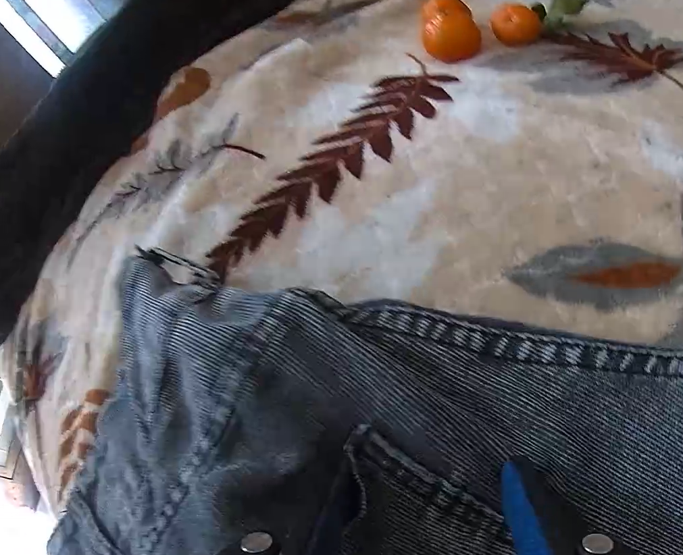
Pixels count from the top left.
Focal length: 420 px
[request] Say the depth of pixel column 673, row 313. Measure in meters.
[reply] 0.118 metres, roughly.
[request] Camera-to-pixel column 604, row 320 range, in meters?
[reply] 0.128 metres.
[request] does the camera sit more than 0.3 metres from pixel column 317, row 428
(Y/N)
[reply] N
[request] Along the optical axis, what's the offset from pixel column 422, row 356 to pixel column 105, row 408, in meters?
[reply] By about 0.049 metres.
